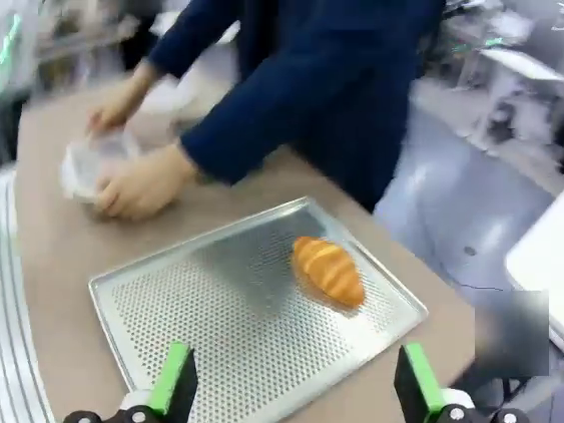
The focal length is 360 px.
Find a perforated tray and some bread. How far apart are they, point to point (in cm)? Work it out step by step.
Perforated tray: at (221, 293), depth ~ 50.5 cm
Bread: at (329, 266), depth ~ 50.6 cm
Gap in the image plane ~ 15.6 cm
Depth gap = 50.6 - 50.5 = 0.1 cm
Distance = sqrt(gap in the image plane**2 + depth gap**2) = sqrt(15.6**2 + 0.1**2) = 15.6 cm
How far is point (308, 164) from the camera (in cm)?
75.4
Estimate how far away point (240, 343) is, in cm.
45.4
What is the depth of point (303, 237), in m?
0.60
